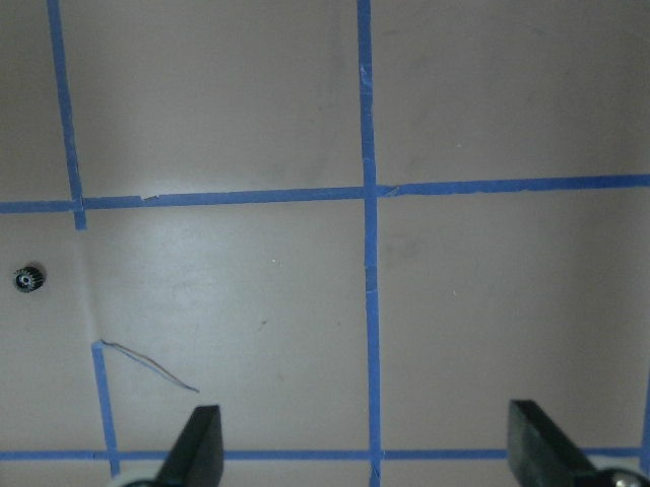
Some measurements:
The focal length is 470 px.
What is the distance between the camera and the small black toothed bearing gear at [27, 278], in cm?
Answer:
40.9
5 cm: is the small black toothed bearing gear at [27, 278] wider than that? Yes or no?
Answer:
No
